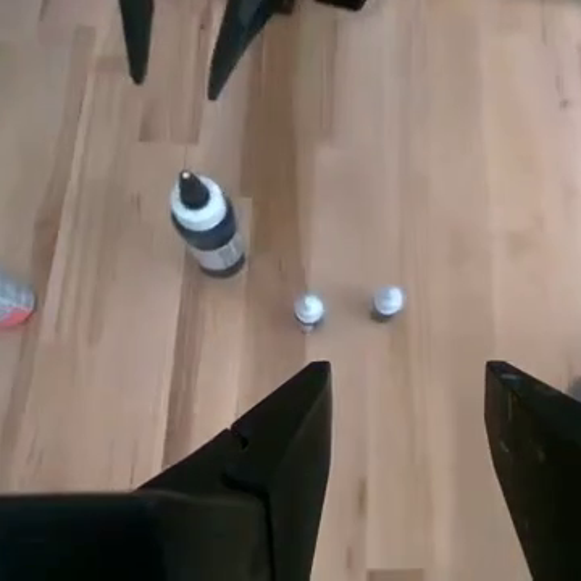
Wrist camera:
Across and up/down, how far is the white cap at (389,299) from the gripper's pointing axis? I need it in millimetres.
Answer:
Move 6 mm to the right and 64 mm down.
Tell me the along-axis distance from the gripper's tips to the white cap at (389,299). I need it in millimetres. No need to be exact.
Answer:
About 211 mm, forward only.
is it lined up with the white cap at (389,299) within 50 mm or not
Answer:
No.
